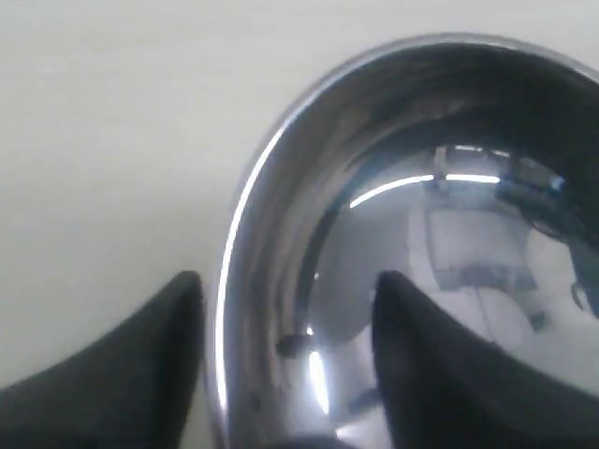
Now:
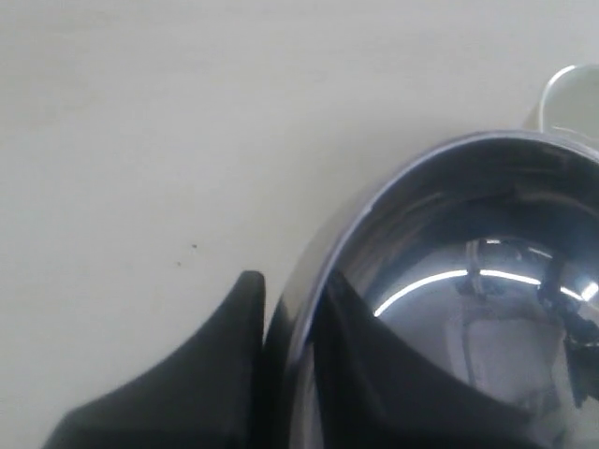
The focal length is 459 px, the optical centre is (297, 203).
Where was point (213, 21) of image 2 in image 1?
[325, 16]
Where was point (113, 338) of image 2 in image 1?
out of view
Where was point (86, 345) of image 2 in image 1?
out of view
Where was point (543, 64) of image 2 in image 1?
out of view
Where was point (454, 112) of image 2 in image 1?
out of view
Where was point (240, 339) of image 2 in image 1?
on the gripper
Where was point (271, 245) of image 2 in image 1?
hidden
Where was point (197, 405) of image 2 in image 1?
on the gripper
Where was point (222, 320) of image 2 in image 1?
on the gripper
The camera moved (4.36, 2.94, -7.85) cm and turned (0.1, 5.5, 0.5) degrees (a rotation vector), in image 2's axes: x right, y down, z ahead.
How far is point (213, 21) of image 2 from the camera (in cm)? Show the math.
Same point in image 1: (325, 16)
Lens distortion: small
Corrected for the turn = (325, 16) rotated by (-0.1, -5.5, -0.5) degrees = (279, 17)
Shift in x = 279 - 213 = 66 px
Pixels from centre = 279 - 297 = -18 px
Depth = (focal length * move right - pixels from centre * move ahead) / shift = (459 * 4.36 - (-18) * (-7.85)) / 66 = (2001.24 - 141.3) / 66 = 1859.94 / 66 = 28.2 cm
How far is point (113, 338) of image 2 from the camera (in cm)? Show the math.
Same point in image 1: out of view, so can't triangulate
Depth ~ 20.4 cm
